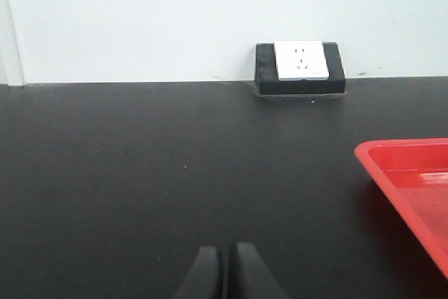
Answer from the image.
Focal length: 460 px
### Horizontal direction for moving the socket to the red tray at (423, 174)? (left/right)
right

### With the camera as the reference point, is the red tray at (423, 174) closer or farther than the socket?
closer

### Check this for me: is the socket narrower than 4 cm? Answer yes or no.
no

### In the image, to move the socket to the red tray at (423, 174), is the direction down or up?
down

